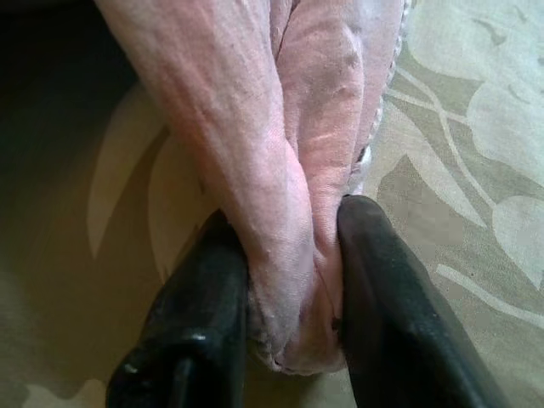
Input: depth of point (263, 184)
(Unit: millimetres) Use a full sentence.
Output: From where the picture was taken, point (263, 184) is about 62 mm away.
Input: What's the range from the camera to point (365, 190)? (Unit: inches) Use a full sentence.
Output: Point (365, 190) has a depth from the camera of 4.0 in.
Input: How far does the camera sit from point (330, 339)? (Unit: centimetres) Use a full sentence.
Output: The distance from the camera to point (330, 339) is 7.7 cm.
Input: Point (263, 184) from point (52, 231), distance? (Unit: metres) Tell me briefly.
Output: Straight-line distance, point (263, 184) to point (52, 231): 0.073 m.
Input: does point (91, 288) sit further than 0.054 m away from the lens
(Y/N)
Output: Y
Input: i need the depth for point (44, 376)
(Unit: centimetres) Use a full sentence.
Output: Looking through the camera, point (44, 376) is about 10.2 cm away.
